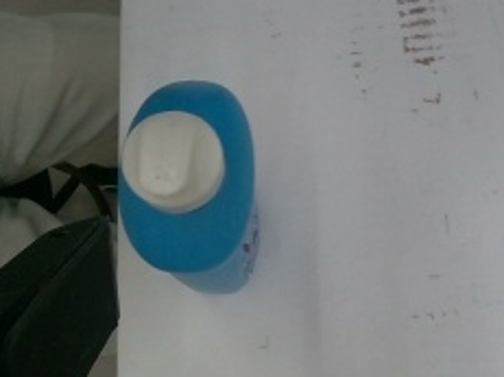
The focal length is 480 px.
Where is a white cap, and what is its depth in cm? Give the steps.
Pixel: (173, 151)
Endpoints: (123, 162), (223, 162)
Size in the image = 223 − 123 = 100 px
Actual size ≈ 3.2 cm
Depth = focal length × actual size / size in the image = 480 × 3.2 / 100 = 15.4 cm
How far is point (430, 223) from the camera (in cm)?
34.7
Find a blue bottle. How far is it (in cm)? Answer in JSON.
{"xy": [186, 188], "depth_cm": 14.8}
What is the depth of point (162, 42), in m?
0.374
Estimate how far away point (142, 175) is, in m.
0.146
